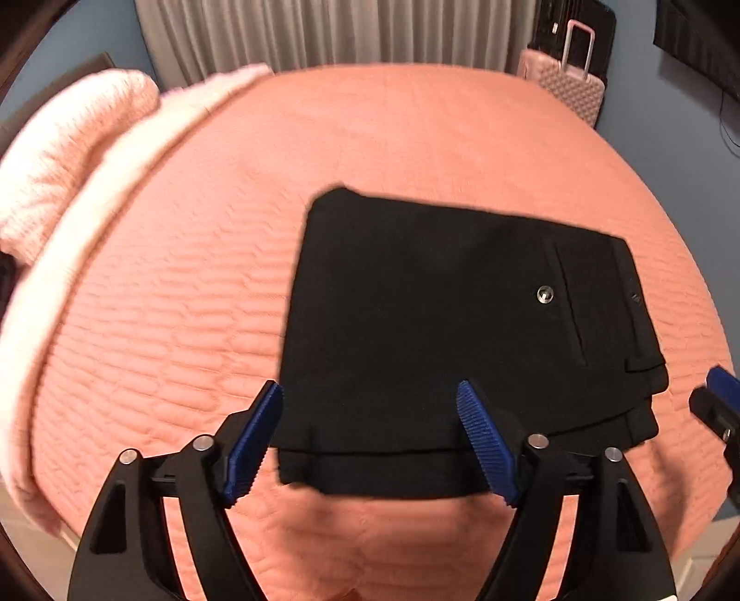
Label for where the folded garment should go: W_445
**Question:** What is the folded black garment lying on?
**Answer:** The quilted bed cover

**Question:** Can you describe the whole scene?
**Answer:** A folded black garment lies on a bed with a quilted, peach-pink cover, and the black and blue jaws of a gripper reach in from the bottom. A fluffy pink pillow is on the left, and grey curtains and a pink suitcase are at the back of the room.

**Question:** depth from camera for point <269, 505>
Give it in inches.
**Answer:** 4.5 inches or so.

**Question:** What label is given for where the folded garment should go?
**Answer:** W_445

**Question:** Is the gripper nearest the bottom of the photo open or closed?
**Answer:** The gripper is open, with a gap between its two blue-padded fingers.

